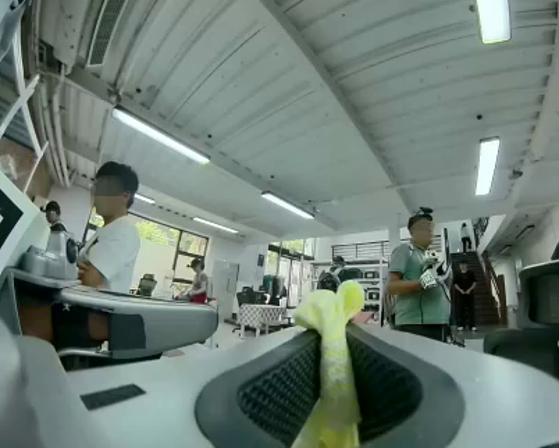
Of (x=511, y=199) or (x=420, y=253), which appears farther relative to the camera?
(x=511, y=199)

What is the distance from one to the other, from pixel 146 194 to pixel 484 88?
612.7 cm

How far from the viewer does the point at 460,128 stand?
1734 millimetres

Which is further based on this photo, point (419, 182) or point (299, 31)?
point (419, 182)

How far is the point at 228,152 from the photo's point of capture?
10.500 feet

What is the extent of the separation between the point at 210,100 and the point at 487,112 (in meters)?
3.146

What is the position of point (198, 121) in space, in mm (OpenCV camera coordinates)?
(-1114, -1319, 2644)

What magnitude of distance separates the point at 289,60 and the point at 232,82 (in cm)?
66.8

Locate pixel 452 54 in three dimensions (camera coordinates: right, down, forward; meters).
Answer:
(1.369, -1.481, 1.089)

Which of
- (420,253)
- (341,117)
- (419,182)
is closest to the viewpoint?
(420,253)

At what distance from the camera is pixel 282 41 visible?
1.336 m

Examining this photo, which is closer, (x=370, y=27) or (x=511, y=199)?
(x=370, y=27)

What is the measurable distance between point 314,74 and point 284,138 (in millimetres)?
1161

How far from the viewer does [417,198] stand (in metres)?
3.346

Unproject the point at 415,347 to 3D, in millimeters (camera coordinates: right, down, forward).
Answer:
(50, 49, 64)

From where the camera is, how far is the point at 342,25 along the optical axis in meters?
1.241

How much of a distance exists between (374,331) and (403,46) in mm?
2126

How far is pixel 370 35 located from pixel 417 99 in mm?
842

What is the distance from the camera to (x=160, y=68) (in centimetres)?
191.6

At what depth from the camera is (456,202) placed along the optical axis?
3.152 m

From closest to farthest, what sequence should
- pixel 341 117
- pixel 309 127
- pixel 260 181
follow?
pixel 341 117 → pixel 309 127 → pixel 260 181

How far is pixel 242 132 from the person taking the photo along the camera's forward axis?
2.735 meters

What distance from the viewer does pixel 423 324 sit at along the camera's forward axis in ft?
3.241
